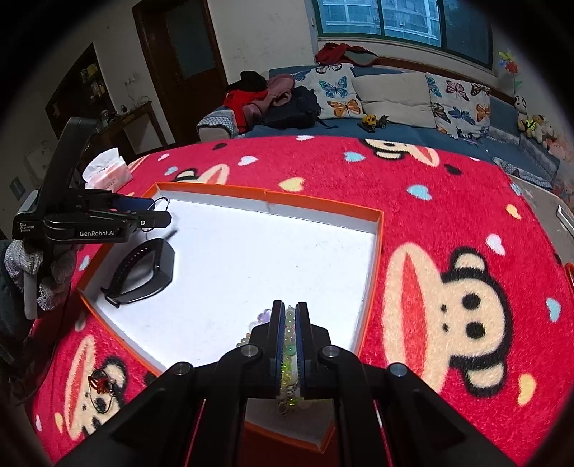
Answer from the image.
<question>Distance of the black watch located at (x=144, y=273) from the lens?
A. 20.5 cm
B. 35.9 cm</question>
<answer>A</answer>
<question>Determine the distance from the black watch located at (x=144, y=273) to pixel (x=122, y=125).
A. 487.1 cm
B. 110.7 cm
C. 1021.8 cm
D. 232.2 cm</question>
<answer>D</answer>
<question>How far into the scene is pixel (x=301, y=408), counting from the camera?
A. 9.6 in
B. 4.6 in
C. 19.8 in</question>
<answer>B</answer>
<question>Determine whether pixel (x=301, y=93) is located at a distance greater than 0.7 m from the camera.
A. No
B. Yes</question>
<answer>B</answer>
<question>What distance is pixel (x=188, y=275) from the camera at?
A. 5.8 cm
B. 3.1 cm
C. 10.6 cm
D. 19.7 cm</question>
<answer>D</answer>
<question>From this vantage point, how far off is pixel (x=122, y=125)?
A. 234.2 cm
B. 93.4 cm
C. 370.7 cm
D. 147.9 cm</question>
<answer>D</answer>
